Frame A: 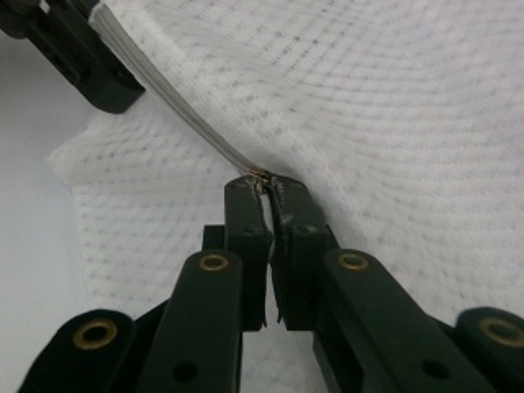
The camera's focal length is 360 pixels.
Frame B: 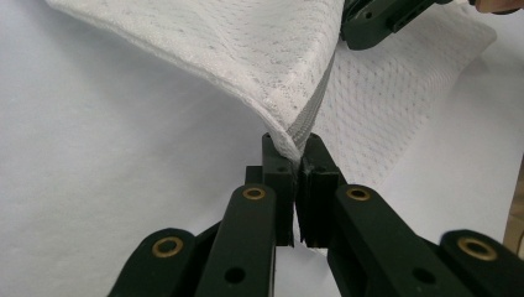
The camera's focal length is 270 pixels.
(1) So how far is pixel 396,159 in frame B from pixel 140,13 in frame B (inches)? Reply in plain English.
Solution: ~6.2 in
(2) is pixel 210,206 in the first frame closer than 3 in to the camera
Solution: Nope.
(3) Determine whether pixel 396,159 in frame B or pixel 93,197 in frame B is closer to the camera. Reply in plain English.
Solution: Pixel 93,197 in frame B is closer to the camera.
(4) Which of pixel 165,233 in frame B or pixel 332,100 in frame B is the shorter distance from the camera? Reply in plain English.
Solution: Pixel 165,233 in frame B is the nearer one.
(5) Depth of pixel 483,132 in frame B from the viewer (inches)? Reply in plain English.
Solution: Somewhere near 8.3 in.
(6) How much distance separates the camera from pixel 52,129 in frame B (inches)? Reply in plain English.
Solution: It's about 4.1 in away.
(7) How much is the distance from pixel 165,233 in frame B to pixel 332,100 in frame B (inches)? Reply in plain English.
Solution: ~5.0 in
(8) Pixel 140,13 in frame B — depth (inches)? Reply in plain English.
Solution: Pixel 140,13 in frame B sits about 4.2 in away.
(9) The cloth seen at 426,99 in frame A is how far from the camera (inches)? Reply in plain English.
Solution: Somewhere near 5.7 in.
